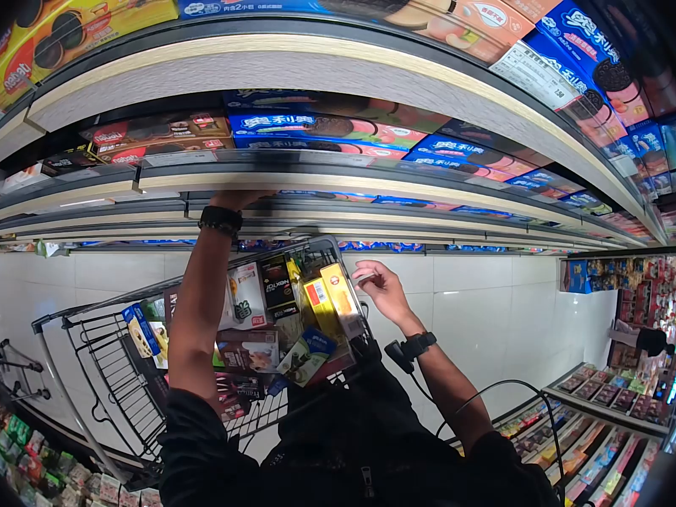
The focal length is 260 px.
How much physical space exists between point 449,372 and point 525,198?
365 millimetres

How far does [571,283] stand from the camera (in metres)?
1.70

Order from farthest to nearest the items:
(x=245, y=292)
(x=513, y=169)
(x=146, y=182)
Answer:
(x=245, y=292), (x=513, y=169), (x=146, y=182)

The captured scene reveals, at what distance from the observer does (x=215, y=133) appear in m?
0.24

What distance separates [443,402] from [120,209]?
2.674 feet

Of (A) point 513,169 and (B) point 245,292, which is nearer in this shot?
(A) point 513,169

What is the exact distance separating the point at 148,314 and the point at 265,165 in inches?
24.02

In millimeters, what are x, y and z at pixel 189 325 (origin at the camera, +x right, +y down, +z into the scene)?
(-187, 91, 282)

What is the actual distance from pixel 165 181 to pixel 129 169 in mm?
73

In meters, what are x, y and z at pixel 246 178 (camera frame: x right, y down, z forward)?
(-0.116, -0.096, 0.311)

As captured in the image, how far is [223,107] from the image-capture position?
0.20 meters

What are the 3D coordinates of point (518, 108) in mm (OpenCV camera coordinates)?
(128, -104, 131)

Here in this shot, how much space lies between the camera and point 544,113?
5.47 inches

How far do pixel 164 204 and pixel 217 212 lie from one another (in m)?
0.26

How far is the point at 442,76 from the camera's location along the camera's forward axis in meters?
0.12

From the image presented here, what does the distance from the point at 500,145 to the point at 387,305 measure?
31.6cm

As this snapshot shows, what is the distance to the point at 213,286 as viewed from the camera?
0.32 m

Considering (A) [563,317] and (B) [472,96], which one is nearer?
(B) [472,96]

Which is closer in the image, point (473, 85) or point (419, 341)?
point (473, 85)

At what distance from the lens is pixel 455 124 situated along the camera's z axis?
225 millimetres

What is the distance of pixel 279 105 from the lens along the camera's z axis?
0.670 feet

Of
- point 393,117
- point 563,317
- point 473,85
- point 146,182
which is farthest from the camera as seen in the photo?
point 563,317

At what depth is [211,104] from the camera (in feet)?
0.62
